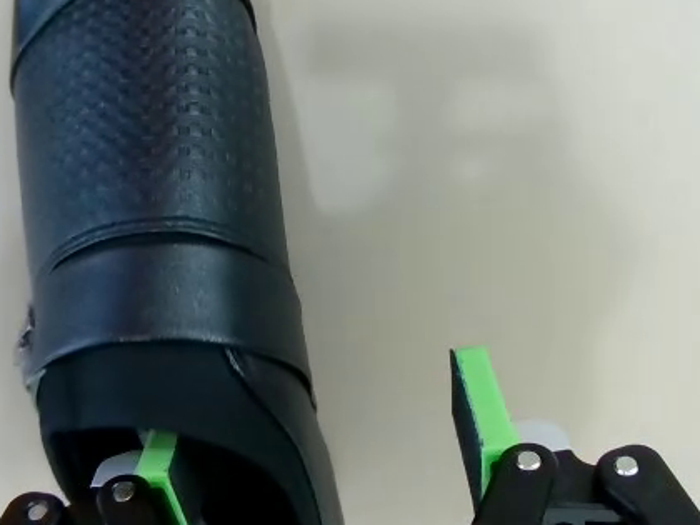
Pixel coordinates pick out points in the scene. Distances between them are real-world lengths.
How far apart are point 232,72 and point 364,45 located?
0.06m

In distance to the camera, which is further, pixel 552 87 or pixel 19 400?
pixel 19 400

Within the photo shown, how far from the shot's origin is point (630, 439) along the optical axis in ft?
0.78

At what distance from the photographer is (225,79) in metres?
0.15

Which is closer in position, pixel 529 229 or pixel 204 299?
pixel 204 299

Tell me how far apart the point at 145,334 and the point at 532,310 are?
0.15 meters

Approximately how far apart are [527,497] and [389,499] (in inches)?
6.19

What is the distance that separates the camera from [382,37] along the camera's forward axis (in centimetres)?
19.3

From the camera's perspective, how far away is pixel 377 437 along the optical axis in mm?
231

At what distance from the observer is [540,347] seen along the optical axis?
22.4cm

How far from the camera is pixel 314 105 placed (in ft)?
0.65

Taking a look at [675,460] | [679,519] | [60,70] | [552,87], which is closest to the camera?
[679,519]

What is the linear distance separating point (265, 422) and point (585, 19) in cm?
17.2

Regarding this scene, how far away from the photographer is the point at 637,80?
7.86 inches

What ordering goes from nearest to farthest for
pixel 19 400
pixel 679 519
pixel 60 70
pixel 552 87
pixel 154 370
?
1. pixel 679 519
2. pixel 154 370
3. pixel 60 70
4. pixel 552 87
5. pixel 19 400

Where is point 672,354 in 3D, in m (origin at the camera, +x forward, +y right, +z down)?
(0.229, 0.136, 0.040)

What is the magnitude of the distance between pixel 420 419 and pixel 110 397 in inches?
5.58

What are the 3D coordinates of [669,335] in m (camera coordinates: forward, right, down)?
(0.227, 0.132, 0.032)

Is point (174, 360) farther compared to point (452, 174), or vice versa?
point (452, 174)

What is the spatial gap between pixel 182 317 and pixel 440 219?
0.11 meters

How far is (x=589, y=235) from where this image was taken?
0.21 m

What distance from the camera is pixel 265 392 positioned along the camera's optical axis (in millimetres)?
125

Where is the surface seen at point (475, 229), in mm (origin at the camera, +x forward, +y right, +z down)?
(211, 45, -11)
